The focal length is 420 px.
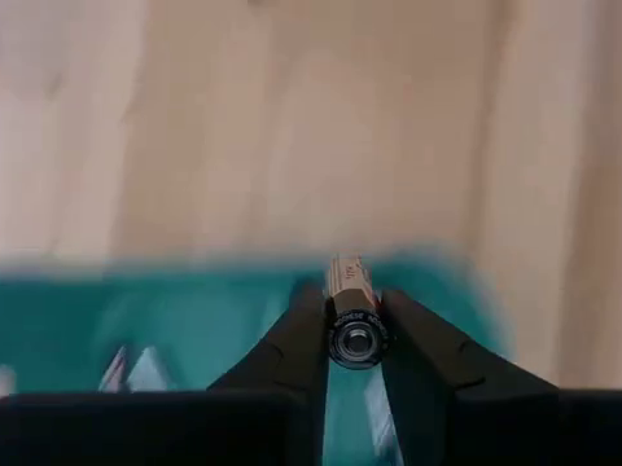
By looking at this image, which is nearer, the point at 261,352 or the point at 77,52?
the point at 261,352

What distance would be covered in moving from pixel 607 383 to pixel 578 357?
1.7 cm

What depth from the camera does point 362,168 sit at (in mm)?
218

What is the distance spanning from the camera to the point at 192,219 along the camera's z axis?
229 mm

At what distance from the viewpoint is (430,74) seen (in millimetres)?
217

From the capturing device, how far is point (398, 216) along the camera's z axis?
0.703 ft

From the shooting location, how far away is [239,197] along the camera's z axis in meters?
0.226

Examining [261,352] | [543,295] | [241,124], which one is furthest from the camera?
[241,124]

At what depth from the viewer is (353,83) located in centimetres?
22.3

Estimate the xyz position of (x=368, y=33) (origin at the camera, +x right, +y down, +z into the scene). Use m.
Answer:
(0.031, -0.106, 0.223)

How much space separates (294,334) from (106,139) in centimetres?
21.2

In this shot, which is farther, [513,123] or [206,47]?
[206,47]

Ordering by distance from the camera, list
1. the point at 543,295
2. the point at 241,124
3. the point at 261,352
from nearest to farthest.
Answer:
the point at 261,352 → the point at 543,295 → the point at 241,124

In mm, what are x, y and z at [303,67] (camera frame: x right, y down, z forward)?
(-4, -89, 227)

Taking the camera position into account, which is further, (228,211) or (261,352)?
(228,211)

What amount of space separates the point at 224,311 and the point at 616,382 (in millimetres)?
193

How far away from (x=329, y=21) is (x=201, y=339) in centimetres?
18.4

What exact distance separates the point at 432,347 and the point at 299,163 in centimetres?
16.4

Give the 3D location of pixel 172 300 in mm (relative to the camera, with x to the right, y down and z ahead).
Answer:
(-75, 37, 227)

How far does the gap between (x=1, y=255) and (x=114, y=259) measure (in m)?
0.072

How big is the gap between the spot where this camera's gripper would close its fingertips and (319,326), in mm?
30

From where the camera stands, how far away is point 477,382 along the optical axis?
5.9 centimetres

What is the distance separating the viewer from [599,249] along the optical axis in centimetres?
20.0

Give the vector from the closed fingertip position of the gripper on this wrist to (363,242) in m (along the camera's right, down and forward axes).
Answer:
(0.016, -0.015, 0.106)

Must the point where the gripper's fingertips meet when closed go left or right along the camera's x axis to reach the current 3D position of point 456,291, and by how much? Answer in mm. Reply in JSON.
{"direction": "right", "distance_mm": 62}

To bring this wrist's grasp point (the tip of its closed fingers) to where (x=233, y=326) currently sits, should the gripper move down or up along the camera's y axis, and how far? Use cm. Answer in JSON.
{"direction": "down", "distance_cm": 2.9}

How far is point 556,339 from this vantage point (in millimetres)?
199
